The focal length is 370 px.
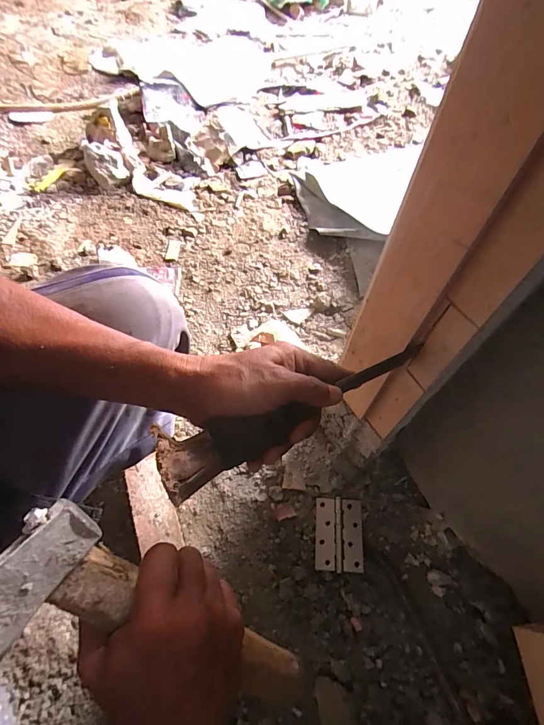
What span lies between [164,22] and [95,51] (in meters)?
0.392

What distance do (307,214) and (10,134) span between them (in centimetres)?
97.2

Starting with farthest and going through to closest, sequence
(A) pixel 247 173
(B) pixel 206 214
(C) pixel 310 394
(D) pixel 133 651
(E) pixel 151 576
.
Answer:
(A) pixel 247 173
(B) pixel 206 214
(C) pixel 310 394
(E) pixel 151 576
(D) pixel 133 651

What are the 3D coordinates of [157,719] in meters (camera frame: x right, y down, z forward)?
(-0.065, 0.204, 0.209)

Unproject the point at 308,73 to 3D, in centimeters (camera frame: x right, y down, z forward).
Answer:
(14.3, -112.3, 142.4)

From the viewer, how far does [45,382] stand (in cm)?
28.6

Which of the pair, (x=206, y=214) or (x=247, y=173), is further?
(x=247, y=173)

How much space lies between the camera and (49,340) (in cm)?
26.4

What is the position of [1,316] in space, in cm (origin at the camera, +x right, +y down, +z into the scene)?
(-19.2, -3.2, 26.0)

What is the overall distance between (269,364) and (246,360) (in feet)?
0.057

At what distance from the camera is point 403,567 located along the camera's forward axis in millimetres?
544

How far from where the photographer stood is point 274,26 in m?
1.548

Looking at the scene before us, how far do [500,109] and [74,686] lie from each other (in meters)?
0.707

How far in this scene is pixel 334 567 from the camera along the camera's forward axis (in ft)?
1.761

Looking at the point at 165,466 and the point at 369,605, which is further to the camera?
the point at 369,605

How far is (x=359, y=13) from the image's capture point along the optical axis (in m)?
1.579

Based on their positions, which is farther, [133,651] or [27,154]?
[27,154]

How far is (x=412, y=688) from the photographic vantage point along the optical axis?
47.4 cm

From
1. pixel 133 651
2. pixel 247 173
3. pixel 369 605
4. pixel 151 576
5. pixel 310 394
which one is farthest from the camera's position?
pixel 247 173

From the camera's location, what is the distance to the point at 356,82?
4.516 ft

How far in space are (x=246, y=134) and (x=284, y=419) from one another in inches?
46.55

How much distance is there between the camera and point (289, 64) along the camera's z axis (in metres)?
1.464

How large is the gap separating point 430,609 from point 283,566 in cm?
21.6
